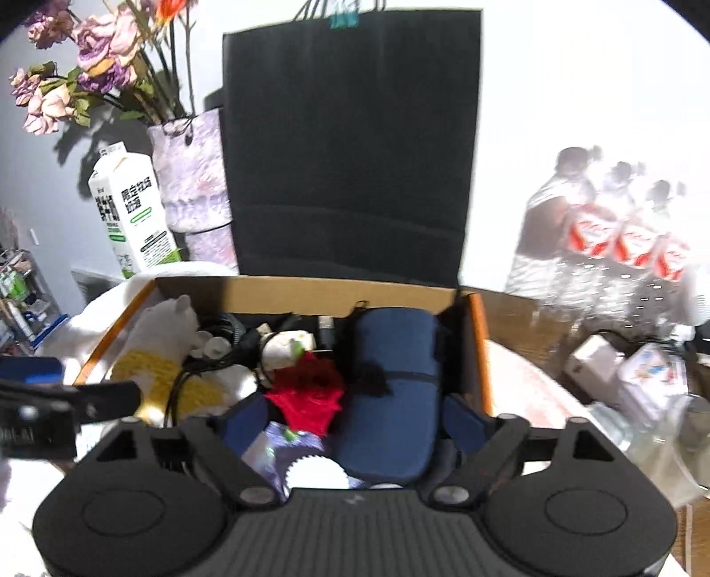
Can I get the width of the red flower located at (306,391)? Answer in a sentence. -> The span of the red flower located at (306,391) from edge to edge is 0.05m.
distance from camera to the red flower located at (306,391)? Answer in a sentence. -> From the viewpoint of this photo, the red flower located at (306,391) is 0.22m away.
